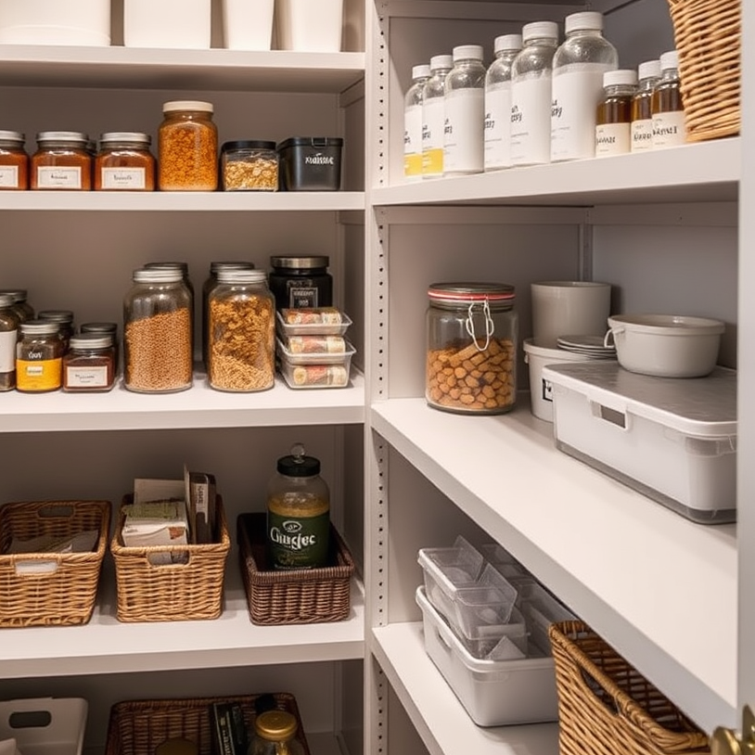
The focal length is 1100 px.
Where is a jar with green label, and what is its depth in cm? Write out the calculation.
Pixel: (297, 513)
Opposite edges: (297, 444), (297, 568)
Size in pixels = 568 - 444 = 124 px
Actual size ~ 20.3 cm
Distance from the camera = focal length * actual size / size in pixels = 1100 * 20.3 / 124 = 180.1 cm
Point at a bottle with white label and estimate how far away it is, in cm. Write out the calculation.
Pixel: (579, 85)
Opposite edges: (568, 159), (588, 13)
Size in pixels = sqrt((588 - 568)**2 + (159 - 13)**2) = 147 px
Actual size ~ 16.2 cm
Distance from the camera = focal length * actual size / size in pixels = 1100 * 16.2 / 147 = 121.2 cm
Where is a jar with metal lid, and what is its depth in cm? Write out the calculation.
Pixel: (471, 347)
Opposite edges: (471, 282), (471, 414)
Size in pixels = 414 - 282 = 132 px
Actual size ~ 19.2 cm
Distance from the camera = focal length * actual size / size in pixels = 1100 * 19.2 / 132 = 160.0 cm
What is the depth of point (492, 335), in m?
1.609
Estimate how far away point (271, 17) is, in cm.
178.4
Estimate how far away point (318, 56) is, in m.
1.742
